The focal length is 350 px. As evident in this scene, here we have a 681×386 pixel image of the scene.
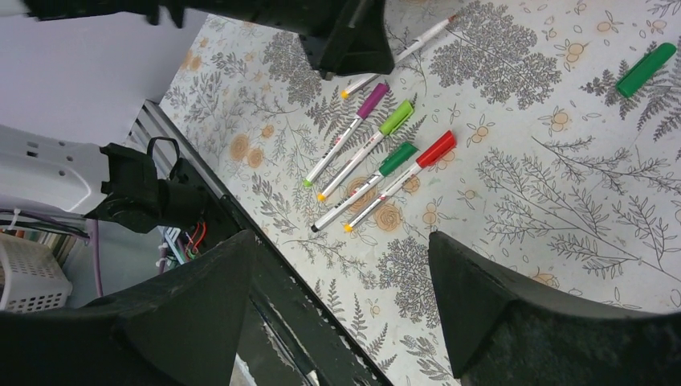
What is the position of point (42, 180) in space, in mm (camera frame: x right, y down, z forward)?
(-285, -16, 326)

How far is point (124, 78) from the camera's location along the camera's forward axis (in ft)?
2.046

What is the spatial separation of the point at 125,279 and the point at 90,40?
39.6cm

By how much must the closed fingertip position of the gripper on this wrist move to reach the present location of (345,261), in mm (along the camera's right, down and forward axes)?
(3, 50, 215)

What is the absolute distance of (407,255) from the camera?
1.082ft

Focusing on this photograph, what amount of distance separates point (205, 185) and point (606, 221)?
1.536 ft

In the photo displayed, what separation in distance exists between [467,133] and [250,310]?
0.312m

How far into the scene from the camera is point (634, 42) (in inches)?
10.45

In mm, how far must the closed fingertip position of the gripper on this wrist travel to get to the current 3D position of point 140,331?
92

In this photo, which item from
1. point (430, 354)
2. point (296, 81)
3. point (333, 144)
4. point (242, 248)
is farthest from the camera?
point (296, 81)

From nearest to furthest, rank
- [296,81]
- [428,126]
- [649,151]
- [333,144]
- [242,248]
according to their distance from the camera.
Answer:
[242,248] → [649,151] → [428,126] → [333,144] → [296,81]

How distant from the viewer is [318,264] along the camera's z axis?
0.382 m

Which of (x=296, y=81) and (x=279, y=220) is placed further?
(x=296, y=81)

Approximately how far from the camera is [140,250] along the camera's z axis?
0.577m

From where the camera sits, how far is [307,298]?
38.1 centimetres

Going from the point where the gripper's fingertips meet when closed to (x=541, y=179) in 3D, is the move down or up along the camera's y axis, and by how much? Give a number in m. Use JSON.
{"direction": "up", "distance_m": 0.032}

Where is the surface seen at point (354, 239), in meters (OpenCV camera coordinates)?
(0.011, 0.044, 0.364)

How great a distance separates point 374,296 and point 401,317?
3.3 centimetres

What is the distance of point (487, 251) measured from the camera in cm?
29.3

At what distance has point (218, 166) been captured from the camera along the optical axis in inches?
20.03

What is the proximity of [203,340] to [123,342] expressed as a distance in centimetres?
3.7

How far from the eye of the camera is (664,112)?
24.8cm

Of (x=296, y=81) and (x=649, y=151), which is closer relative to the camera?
(x=649, y=151)

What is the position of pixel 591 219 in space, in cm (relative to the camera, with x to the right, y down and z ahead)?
(18.6, 1.6, 25.8)

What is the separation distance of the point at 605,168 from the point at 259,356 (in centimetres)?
38.2

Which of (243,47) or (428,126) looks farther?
(243,47)

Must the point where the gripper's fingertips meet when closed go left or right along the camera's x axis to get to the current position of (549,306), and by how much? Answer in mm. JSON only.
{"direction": "right", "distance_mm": 42}
